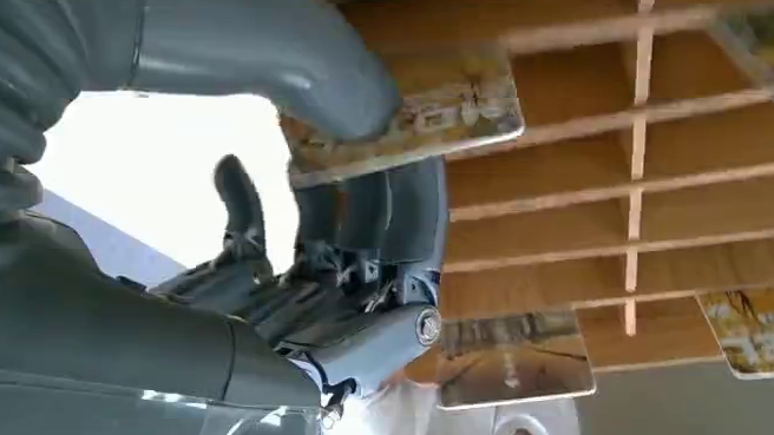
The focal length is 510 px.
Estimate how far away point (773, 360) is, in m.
0.159
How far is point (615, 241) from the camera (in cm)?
17.4
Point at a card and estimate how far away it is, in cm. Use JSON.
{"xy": [513, 358], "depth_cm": 18.6}
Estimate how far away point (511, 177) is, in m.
0.174
